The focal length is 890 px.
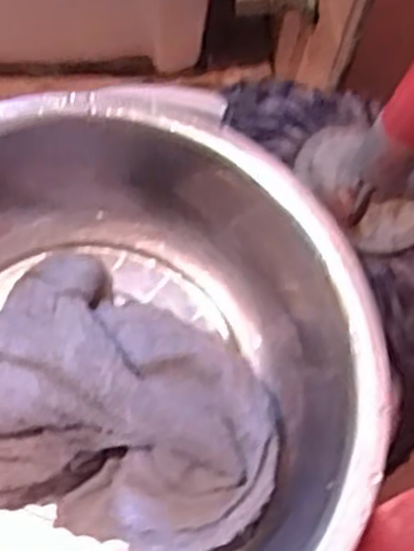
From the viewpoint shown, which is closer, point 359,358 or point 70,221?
point 359,358

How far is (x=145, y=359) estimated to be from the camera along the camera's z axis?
0.435 metres

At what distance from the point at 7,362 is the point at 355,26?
0.349m

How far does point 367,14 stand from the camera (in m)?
0.589

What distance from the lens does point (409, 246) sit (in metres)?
0.465

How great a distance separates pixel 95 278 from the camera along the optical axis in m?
0.480

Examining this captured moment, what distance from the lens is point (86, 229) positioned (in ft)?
1.642

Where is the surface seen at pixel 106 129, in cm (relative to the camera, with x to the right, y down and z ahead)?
(-5.3, -7.7, 46.1)

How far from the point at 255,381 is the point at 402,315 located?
8.6cm

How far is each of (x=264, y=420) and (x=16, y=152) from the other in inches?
7.30

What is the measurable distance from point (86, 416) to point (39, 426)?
23 millimetres

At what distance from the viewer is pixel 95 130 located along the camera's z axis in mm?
463

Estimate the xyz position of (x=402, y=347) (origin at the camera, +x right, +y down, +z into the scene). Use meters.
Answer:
(0.101, 0.037, 0.478)

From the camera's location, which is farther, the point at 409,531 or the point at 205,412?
the point at 409,531

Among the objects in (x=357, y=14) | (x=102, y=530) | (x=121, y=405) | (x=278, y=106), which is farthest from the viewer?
(x=357, y=14)

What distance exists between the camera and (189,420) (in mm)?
415

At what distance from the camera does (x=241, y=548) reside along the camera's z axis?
1.469ft

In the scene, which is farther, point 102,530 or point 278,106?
point 278,106

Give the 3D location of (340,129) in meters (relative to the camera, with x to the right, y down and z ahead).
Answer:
(0.072, -0.079, 0.482)

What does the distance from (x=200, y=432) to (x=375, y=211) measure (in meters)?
0.145

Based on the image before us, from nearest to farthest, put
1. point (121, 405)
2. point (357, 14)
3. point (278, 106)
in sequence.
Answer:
point (121, 405)
point (278, 106)
point (357, 14)

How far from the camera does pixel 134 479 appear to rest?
441 mm

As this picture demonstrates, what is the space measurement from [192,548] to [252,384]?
8.1 cm
